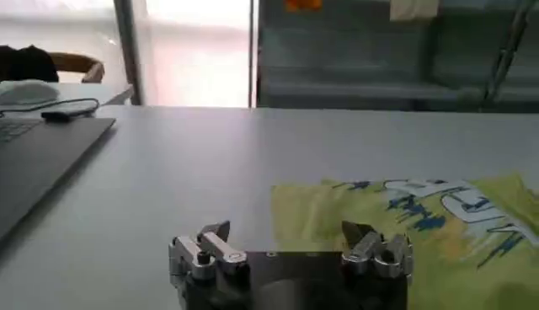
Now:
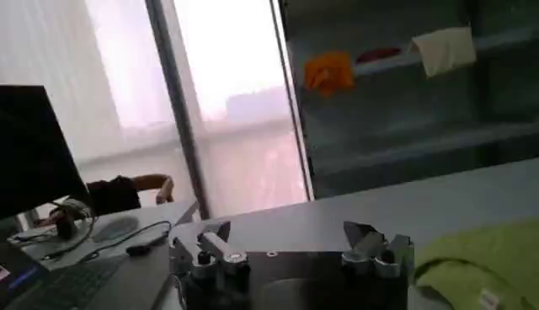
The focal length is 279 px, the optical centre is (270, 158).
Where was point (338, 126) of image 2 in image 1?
[293, 50]
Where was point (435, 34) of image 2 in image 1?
out of view
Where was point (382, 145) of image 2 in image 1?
[330, 79]
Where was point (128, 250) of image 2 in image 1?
[43, 114]
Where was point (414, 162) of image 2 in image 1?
[353, 103]
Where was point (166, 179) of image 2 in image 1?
[95, 62]
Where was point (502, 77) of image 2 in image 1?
[450, 41]
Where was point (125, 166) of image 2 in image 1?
[40, 36]
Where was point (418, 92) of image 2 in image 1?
[376, 35]
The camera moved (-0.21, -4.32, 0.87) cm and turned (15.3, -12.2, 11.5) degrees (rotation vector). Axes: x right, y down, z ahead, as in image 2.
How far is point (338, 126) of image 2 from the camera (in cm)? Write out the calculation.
In image 1: (293, 50)
Lens distortion: small
Corrected for the turn = (293, 50) rotated by (-15.3, 12.2, -11.5) degrees = (337, 119)
Parallax in y = 119 - 126 = -7 px, too small to triangulate
Depth ~ 147.6 cm
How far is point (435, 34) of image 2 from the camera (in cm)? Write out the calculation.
In image 1: out of view, so can't triangulate
Depth ~ 103.8 cm
